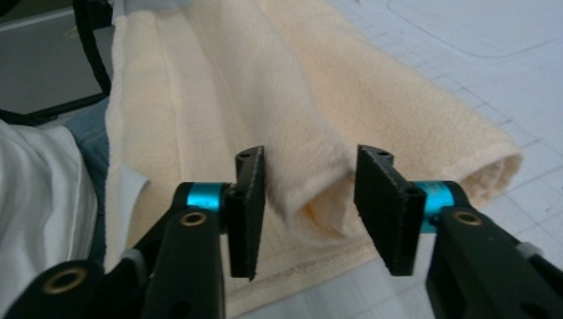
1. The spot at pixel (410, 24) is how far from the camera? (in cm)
Around 27.7 cm
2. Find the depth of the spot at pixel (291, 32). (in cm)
Around 24.1 cm
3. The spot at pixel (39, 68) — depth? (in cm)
Around 154.3 cm
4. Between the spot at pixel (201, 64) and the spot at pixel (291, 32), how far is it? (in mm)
Around 89 mm
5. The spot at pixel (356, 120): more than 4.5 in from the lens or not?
Yep
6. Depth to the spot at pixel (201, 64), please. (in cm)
Around 26.7 cm
